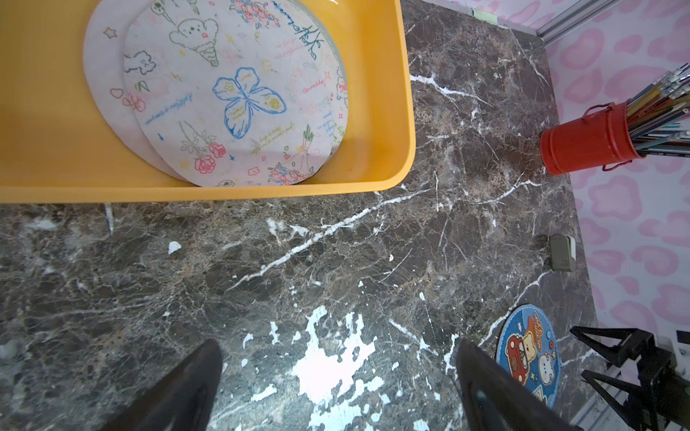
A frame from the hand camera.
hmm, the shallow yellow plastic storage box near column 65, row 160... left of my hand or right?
Hmm, left.
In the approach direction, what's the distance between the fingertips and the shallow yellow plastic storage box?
Roughly 115 millimeters ahead of the tips.
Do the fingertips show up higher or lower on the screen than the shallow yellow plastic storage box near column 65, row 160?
The fingertips are lower in the 2D image.
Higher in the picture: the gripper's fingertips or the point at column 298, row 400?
The gripper's fingertips are higher in the picture.
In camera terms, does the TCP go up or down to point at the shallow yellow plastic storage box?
Nudge it up.
